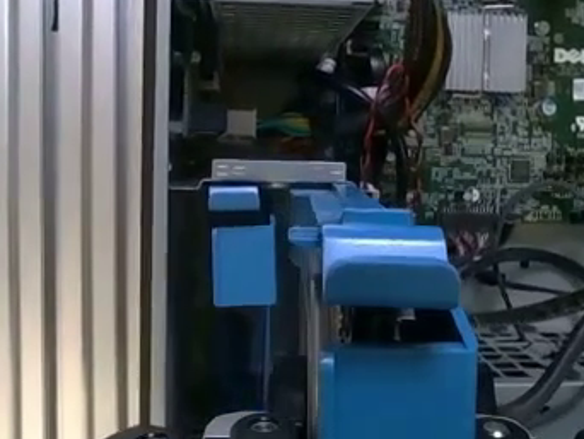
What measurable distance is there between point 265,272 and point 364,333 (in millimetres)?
119

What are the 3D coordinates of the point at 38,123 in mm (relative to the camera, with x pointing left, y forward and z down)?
(139, 369, -53)

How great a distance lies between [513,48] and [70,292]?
0.898 feet

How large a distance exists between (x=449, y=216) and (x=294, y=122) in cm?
11.5

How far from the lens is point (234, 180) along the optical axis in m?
0.220

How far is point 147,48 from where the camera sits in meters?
0.203

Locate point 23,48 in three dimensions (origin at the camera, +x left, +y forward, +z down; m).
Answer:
(0.147, 0.364, -0.093)

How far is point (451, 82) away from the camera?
1.157 feet

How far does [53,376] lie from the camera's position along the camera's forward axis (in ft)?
1.245

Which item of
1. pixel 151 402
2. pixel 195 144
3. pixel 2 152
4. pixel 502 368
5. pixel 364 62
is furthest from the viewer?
pixel 2 152

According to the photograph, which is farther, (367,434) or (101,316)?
(101,316)

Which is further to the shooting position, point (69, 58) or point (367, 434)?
point (69, 58)

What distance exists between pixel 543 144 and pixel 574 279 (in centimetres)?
8.1

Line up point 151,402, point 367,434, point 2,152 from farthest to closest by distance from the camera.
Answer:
point 2,152 > point 151,402 > point 367,434

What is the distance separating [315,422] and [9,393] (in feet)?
1.034

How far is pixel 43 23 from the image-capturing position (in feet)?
1.196

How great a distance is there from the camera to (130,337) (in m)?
0.382

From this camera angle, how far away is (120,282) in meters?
0.380

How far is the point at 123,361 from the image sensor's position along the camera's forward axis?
383mm

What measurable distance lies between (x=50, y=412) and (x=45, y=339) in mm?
41

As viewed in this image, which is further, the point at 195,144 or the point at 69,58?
the point at 69,58

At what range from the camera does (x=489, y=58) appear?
0.353 metres

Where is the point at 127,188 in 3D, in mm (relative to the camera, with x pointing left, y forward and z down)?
(92, 377, -17)
